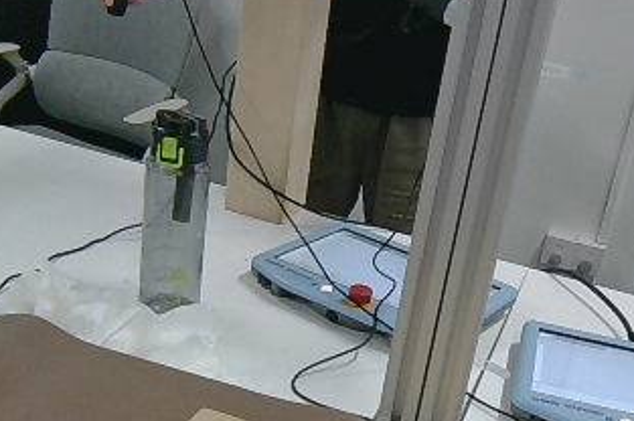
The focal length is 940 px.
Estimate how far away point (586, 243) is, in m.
2.638
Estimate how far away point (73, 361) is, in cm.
77.7
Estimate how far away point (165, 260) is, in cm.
105.4
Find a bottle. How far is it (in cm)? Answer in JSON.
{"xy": [177, 177], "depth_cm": 99.9}
